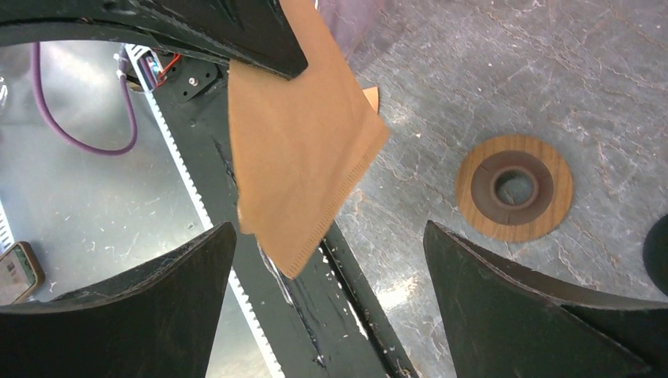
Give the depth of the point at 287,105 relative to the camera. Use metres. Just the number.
0.163
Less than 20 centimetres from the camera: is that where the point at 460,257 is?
yes
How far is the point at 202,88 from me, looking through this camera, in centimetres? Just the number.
43.0
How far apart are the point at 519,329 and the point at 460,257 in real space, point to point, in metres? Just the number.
0.034
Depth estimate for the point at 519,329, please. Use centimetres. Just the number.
7.4
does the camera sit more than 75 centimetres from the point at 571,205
no
